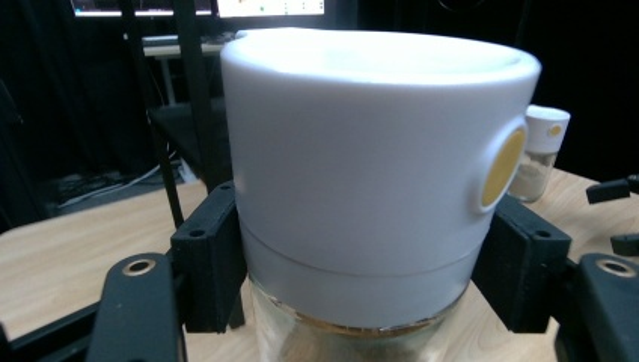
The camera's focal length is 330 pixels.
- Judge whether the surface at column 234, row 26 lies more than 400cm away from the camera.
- no
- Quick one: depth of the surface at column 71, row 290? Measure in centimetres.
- 29.3cm
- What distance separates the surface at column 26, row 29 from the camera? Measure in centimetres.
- 143.5cm
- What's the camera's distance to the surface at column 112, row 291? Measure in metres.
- 0.060m
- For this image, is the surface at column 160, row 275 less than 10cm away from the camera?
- yes
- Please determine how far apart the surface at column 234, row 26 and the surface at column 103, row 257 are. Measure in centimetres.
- 176.2cm
